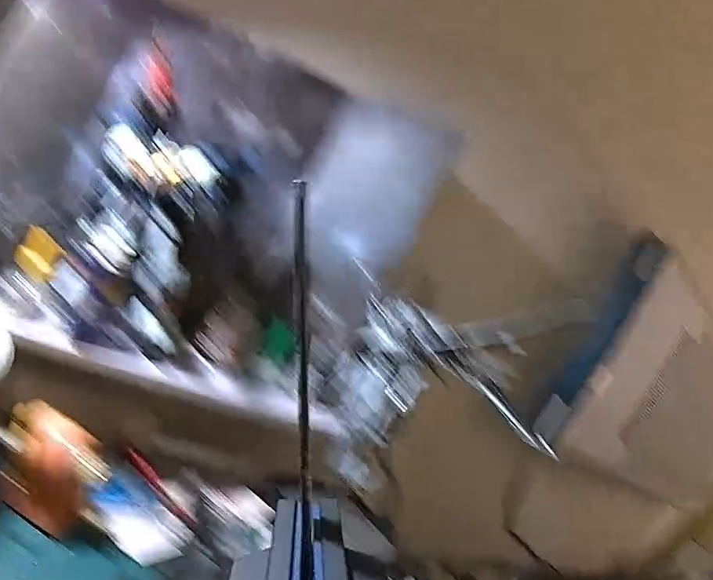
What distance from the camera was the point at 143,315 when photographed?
47.6 cm

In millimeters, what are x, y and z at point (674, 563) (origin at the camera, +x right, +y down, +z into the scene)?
(1572, 1170, 1668)

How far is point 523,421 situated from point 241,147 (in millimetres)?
737

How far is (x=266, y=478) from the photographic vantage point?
60.5cm

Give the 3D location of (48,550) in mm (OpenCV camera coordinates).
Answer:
(-269, 215, 314)

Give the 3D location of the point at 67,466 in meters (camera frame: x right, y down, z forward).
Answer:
(-0.241, 0.138, 0.333)

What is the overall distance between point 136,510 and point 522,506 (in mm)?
935

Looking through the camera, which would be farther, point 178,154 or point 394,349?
point 394,349

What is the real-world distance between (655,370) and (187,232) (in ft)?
3.079

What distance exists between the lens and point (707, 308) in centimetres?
91.3

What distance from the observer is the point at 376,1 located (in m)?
0.592

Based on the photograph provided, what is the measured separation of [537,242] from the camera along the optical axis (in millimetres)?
811

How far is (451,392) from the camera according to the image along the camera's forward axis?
0.834 m

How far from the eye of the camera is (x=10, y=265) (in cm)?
40.5

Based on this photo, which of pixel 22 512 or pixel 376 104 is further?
pixel 376 104

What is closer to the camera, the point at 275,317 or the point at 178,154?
the point at 178,154

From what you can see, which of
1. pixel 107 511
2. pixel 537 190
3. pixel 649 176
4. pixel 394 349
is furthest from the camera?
pixel 649 176

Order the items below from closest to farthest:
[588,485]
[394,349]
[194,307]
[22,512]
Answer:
[22,512]
[394,349]
[194,307]
[588,485]

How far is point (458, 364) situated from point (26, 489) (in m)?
0.447

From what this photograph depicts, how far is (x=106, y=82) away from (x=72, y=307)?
0.899 ft

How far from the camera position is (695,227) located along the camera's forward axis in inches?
38.54

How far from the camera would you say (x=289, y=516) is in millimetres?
103

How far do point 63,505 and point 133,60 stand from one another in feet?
1.622
